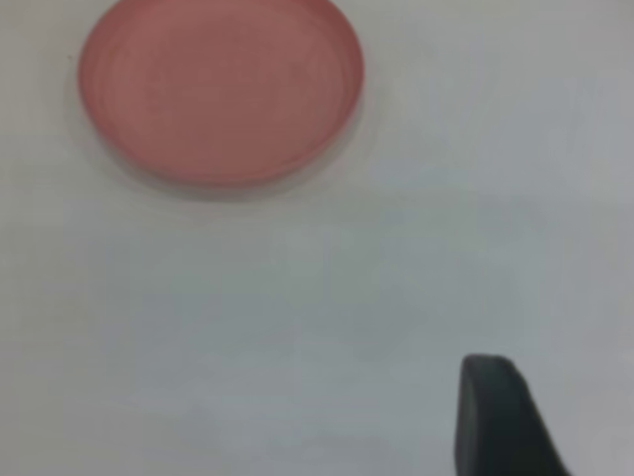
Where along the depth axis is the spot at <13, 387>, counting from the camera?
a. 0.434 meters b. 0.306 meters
a. 0.434 meters
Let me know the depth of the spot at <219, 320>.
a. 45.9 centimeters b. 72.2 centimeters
a. 45.9 centimeters
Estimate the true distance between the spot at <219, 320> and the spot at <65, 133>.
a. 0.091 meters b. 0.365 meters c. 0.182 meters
c. 0.182 meters
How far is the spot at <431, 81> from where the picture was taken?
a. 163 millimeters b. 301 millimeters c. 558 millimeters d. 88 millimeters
c. 558 millimeters
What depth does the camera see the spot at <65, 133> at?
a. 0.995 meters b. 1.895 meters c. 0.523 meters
c. 0.523 meters
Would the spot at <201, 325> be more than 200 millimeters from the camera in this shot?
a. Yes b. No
a. Yes
